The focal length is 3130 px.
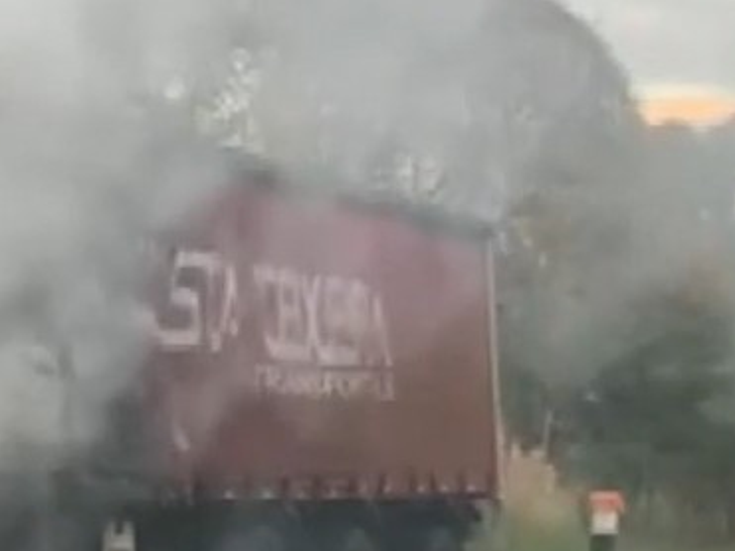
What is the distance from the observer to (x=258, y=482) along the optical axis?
23.6 m

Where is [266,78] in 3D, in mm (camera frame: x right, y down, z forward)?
(-763, -1489, 23586)

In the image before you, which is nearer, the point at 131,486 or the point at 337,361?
the point at 131,486

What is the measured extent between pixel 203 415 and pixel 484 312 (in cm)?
722

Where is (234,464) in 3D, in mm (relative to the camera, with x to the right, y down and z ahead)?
(-982, 1398, 23125)

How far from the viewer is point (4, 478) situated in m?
19.7

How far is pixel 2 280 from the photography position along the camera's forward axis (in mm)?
19236

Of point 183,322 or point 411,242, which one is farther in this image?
point 411,242

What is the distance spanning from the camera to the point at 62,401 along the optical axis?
20.2m

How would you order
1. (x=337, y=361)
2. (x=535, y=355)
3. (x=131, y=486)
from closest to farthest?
(x=131, y=486), (x=337, y=361), (x=535, y=355)

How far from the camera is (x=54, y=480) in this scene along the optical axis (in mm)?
20288

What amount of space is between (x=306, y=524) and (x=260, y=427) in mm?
1878

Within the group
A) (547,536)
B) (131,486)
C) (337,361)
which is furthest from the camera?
(547,536)

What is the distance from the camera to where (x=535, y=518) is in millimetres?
45540

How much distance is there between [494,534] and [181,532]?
1027cm

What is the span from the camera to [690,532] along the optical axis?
53041 millimetres

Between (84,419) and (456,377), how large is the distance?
816cm

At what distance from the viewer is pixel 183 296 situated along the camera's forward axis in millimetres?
22070

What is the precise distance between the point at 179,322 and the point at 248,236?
1.61m

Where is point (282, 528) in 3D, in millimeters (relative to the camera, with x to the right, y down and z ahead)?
(-671, 1988, 24649)

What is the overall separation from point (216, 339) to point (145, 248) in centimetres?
147

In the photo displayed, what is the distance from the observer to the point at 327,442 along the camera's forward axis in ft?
82.4

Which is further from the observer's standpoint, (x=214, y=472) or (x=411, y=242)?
(x=411, y=242)
